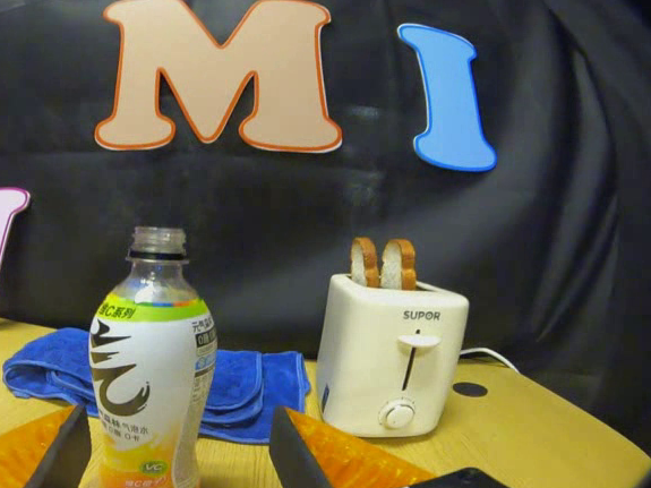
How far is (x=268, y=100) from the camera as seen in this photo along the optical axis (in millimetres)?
471

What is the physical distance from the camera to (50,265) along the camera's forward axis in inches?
18.17

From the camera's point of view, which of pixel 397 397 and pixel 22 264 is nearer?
pixel 397 397

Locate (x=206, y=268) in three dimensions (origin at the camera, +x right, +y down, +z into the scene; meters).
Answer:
(-0.167, 0.040, 0.491)

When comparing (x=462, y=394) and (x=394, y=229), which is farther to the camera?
(x=394, y=229)

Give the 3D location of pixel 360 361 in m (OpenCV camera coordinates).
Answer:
(0.035, 0.111, 0.297)

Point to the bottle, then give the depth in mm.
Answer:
(150, 387), 120 mm

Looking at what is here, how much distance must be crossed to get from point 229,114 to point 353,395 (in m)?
0.419

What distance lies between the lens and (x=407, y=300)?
29.4 centimetres

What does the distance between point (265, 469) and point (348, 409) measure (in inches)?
3.71

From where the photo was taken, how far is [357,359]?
11.75 inches

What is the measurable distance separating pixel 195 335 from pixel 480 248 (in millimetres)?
493

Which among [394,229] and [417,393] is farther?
[394,229]

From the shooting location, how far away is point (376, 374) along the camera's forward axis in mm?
293

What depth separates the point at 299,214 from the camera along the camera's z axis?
49.6 cm

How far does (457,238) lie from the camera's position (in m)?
0.524

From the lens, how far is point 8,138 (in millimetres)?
419

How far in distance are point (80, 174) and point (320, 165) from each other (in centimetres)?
36.0
